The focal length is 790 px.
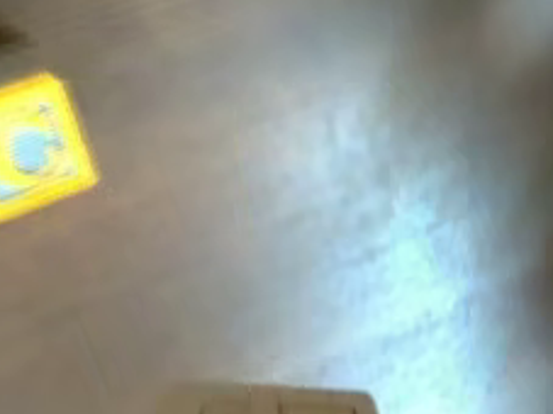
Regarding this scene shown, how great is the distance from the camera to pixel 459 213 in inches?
11.70

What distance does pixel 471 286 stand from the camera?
0.318 meters

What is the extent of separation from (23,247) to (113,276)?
0.101ft

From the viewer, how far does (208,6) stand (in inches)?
8.66

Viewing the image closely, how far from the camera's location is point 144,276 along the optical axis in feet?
0.825

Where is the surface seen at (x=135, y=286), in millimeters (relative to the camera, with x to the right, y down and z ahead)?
(-45, 25, 251)

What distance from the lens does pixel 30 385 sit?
252mm

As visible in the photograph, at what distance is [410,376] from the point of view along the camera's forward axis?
1.076 feet

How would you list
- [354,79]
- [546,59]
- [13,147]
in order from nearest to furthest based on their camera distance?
1. [13,147]
2. [354,79]
3. [546,59]

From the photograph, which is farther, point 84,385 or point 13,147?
point 84,385

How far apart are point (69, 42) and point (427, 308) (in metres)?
0.176

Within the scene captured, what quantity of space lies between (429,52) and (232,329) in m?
0.115

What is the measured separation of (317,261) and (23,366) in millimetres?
105

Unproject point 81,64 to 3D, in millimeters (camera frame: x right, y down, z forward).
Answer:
(-53, -39, 212)

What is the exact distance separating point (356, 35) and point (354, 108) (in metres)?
0.024

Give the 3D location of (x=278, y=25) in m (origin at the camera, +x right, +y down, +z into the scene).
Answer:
(0.000, -0.053, 0.232)

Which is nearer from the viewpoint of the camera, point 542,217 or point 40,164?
point 40,164

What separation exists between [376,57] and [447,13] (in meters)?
0.027

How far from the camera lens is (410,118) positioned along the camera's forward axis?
268 millimetres

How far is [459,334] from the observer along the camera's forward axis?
12.96 inches

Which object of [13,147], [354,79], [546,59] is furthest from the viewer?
[546,59]

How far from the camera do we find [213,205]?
0.821ft
